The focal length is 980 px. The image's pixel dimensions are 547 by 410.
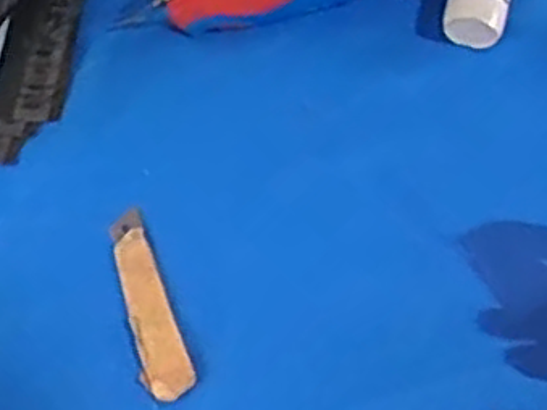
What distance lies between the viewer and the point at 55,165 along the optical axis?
56.1 centimetres

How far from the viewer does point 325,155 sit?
0.554 m

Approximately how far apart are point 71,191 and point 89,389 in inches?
4.57

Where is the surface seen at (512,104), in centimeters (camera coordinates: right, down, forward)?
(13.5, -5.7, 55.4)

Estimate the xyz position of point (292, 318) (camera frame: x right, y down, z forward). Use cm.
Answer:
(1.0, 6.0, 52.0)

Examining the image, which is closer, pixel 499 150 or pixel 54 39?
pixel 499 150

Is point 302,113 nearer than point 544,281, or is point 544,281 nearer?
point 544,281

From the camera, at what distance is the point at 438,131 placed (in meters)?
0.551

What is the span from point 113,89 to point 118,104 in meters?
0.012

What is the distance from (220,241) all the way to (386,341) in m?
0.106

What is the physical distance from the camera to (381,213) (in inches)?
21.15

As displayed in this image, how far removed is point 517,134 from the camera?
54.6 cm

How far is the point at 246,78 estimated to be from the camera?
1.877ft

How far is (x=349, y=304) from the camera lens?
520mm

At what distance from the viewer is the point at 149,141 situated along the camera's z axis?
561 mm

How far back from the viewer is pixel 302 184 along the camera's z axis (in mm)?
550

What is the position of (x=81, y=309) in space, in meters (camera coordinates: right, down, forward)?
(-0.102, 0.055, 0.523)

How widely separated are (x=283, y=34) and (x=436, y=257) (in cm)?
16.4

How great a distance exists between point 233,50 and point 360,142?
9.5 cm

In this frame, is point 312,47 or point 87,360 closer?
point 87,360

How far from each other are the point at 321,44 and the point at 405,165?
3.56 inches
